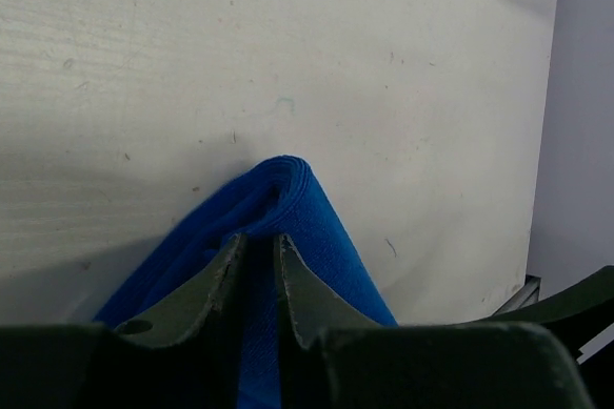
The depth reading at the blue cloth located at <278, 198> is seven inches.
